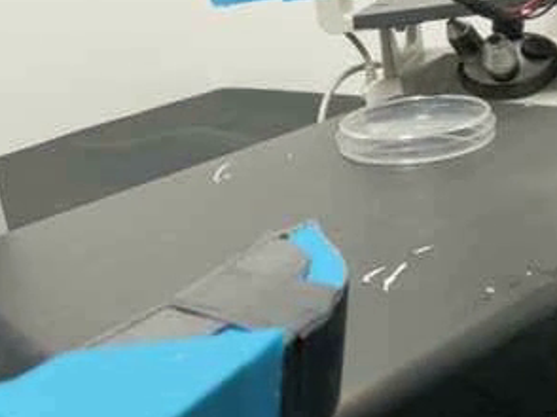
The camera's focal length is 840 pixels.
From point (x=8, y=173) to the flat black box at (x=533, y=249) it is 36.2 inches.
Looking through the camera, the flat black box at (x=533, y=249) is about 13.2 inches away.
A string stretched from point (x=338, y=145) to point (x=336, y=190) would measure 3.4 inches.
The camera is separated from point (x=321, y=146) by 20.1 inches.
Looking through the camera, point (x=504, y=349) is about 11.2 inches away.
